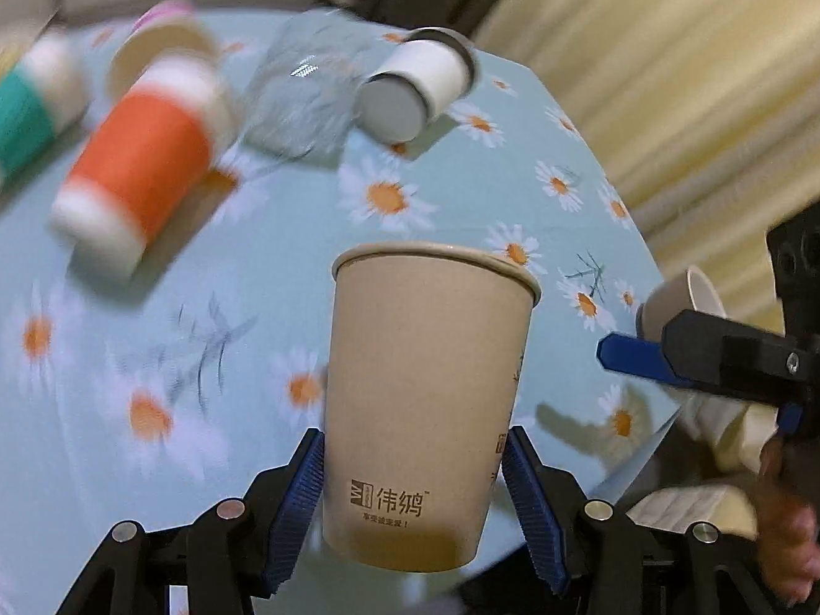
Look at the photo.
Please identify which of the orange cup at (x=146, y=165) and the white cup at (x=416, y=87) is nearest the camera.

The orange cup.

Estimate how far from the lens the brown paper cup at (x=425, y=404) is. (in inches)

Approximately 3.7 inches.

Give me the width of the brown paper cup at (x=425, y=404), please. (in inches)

Approximately 2.1 inches.

